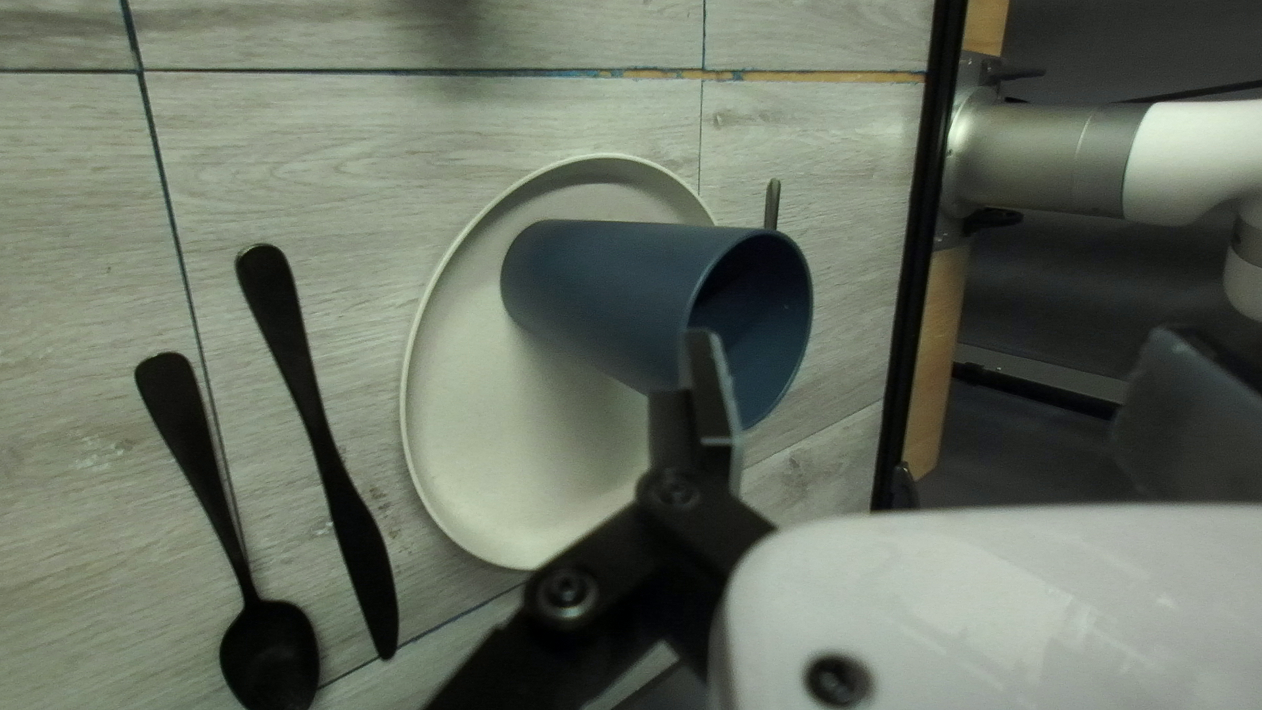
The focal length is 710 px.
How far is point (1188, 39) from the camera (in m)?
0.82
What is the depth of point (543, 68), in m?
0.38
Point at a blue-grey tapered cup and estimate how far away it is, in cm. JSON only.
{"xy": [611, 284], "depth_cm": 31.0}
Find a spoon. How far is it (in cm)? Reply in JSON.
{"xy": [269, 651], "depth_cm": 33.7}
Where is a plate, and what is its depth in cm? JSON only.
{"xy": [523, 423], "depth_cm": 42.1}
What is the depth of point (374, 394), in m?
0.36
